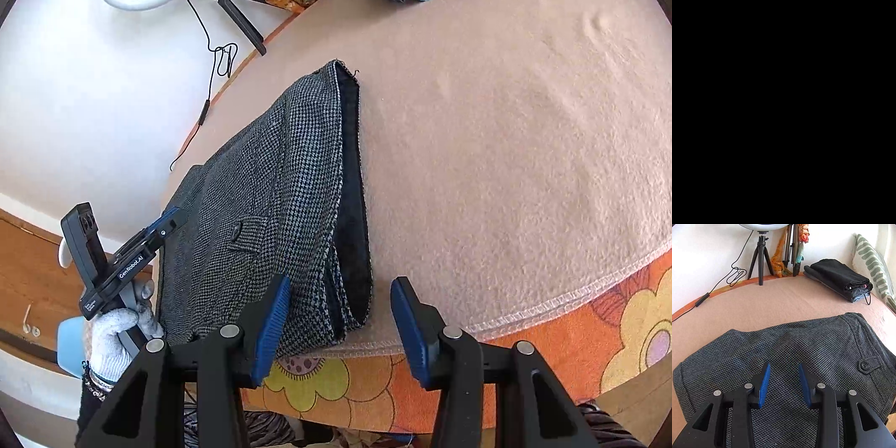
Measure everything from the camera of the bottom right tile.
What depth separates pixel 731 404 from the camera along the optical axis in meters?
0.061

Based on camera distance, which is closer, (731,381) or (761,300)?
(731,381)

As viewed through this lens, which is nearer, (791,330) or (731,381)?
(731,381)

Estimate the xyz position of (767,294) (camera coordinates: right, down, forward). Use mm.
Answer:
(-51, -126, 300)

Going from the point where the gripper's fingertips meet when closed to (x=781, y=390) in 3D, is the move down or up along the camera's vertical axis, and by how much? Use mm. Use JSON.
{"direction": "down", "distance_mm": 31}

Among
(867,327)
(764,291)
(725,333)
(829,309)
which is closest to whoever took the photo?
(725,333)

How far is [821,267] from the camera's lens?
34.2 centimetres

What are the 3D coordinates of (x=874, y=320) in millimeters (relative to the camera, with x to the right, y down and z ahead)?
(308, -57, 263)

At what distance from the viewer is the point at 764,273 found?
1.357 feet

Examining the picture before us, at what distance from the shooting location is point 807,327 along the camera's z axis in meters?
0.188

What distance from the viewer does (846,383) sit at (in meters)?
0.122

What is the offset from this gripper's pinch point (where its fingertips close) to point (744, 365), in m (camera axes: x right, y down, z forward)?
(-0.056, 0.002, 0.005)

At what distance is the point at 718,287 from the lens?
0.347 m

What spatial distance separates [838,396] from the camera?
6.6 cm

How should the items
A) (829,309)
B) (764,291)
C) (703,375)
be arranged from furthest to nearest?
(764,291) → (829,309) → (703,375)

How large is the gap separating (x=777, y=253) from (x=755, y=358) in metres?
0.438

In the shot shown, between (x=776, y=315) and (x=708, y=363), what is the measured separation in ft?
0.565

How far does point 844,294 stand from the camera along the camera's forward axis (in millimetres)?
299

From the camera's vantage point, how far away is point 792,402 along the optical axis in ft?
0.365

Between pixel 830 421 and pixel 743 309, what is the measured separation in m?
0.270

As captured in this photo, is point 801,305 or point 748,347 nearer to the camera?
point 748,347

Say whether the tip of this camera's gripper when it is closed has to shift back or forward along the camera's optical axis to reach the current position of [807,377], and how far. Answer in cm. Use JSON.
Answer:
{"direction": "back", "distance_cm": 4.0}

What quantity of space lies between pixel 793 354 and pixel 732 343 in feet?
0.316

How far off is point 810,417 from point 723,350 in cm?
15.6

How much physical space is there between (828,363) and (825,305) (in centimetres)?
19.8

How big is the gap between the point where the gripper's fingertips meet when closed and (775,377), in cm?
2.1

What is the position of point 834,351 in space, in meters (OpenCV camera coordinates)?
(0.081, 0.025, 0.155)
